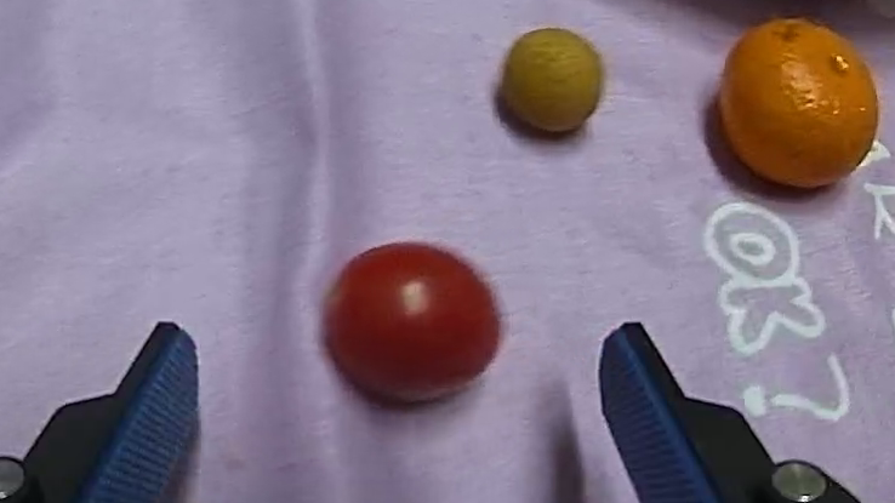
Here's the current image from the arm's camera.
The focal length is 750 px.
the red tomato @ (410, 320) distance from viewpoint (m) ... 0.13
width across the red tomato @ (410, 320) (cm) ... 3
